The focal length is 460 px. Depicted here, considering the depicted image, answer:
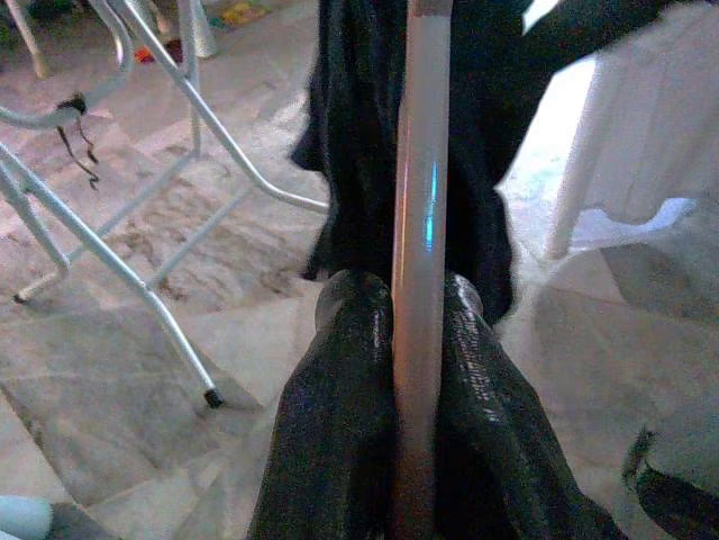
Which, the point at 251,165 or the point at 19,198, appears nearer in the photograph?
the point at 19,198

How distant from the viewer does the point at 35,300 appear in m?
1.018

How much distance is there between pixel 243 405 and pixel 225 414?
3.4cm

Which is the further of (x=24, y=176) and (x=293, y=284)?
(x=293, y=284)

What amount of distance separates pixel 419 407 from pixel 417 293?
16 mm

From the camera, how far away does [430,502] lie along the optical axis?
61 millimetres

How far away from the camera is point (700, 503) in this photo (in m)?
0.336

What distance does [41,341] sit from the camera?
0.948 metres

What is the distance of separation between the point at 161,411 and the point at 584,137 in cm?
84.8

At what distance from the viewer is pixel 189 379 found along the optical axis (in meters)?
0.858

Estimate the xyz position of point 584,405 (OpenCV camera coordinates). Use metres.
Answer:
(0.371, 0.227, 0.760)

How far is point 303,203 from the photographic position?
101.9cm

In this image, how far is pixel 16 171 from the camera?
0.670 m

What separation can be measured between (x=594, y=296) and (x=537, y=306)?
0.113m

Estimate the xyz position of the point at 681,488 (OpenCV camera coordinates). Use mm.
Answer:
(244, 168, 349)

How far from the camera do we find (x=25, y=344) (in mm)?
946

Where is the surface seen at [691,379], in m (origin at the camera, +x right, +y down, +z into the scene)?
(0.560, 0.188, 0.774)

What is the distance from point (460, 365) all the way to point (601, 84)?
27.13 inches

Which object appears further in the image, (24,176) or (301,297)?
(301,297)

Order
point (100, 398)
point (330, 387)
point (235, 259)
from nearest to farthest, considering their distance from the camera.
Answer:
point (330, 387) < point (100, 398) < point (235, 259)

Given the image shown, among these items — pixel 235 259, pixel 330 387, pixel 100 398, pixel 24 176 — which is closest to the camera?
pixel 330 387

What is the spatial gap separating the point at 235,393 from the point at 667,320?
802 millimetres

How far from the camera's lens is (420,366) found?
6.3cm
